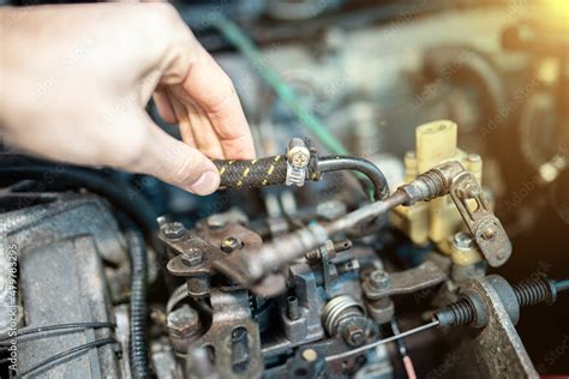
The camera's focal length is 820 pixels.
Input: Need the hose clamp seen at <297, 162>'s length.
Output: 2.2cm.
Input: What's the distance to the hose clamp seen at <297, 162> from the camera position?
Output: 38.3cm.
Input: Exceeds 1.6cm in width: the yellow connector seen at <442, 208>?
Output: Yes.
Input: What's your best estimate of how long the yellow connector seen at <442, 208> is?
Output: 6.5cm.
